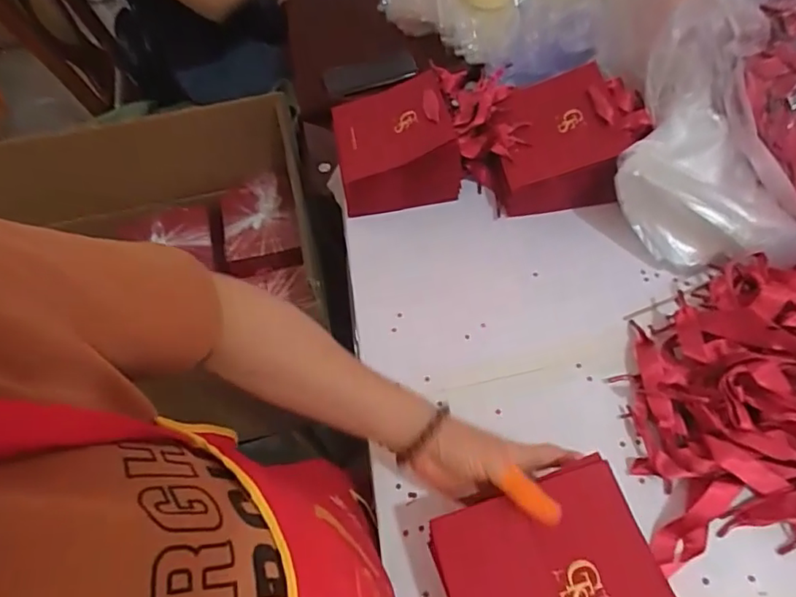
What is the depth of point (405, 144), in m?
0.634
